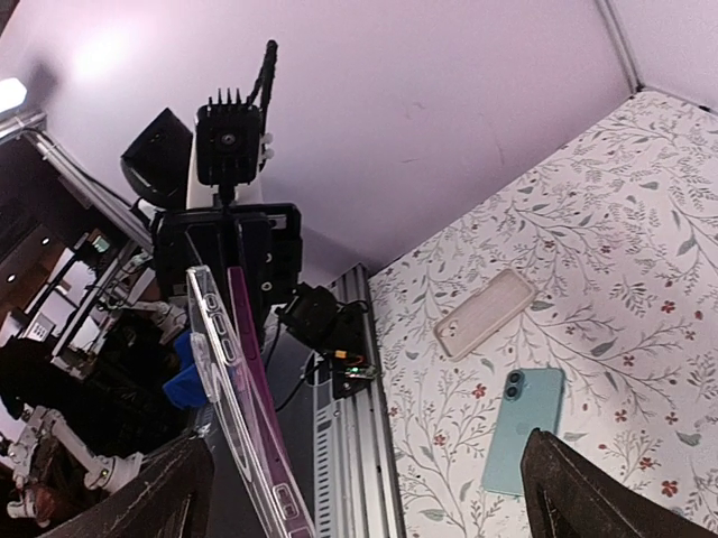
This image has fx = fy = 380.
- What is the distance between the surface at (x=485, y=46) and the surface at (x=585, y=254), measured point to point (m)?
= 0.405
- Where along the depth axis is the surface at (x=342, y=228), counting from the camera (m)?
= 0.771
- How far is the surface at (x=609, y=223) from the surface at (x=136, y=113) (m)?
= 0.806
- please estimate depth for the surface at (x=585, y=254)
Give it in m.
= 0.454
- Quick one: depth of the surface at (x=485, y=46) (m)?
= 0.579
